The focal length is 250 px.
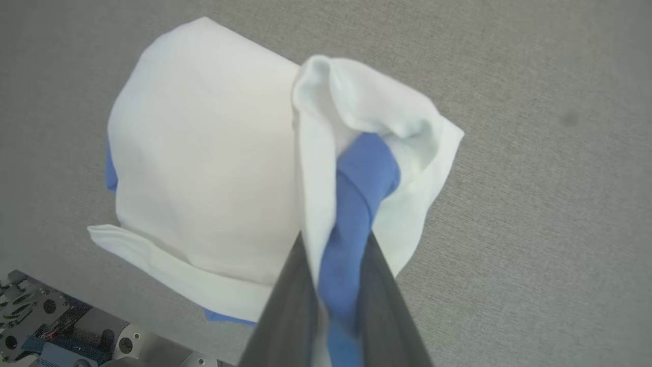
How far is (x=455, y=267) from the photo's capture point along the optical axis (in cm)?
19.0

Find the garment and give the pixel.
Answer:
(204,153)

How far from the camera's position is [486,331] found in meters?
0.19

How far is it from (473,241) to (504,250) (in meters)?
0.03

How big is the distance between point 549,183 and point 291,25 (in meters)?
0.24

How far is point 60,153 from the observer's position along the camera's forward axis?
7.23 inches

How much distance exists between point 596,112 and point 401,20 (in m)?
0.18

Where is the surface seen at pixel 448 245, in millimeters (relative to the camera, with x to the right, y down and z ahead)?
(91, 47, 189)

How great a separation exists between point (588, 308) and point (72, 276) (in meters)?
0.41

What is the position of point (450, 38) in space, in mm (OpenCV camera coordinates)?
(96, -114, 195)

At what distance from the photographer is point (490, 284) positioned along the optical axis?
0.19m

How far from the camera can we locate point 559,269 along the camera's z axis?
19.4cm

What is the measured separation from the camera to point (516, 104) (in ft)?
0.64

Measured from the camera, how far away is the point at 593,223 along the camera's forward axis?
0.20 meters

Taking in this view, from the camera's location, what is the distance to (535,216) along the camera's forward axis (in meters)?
0.19
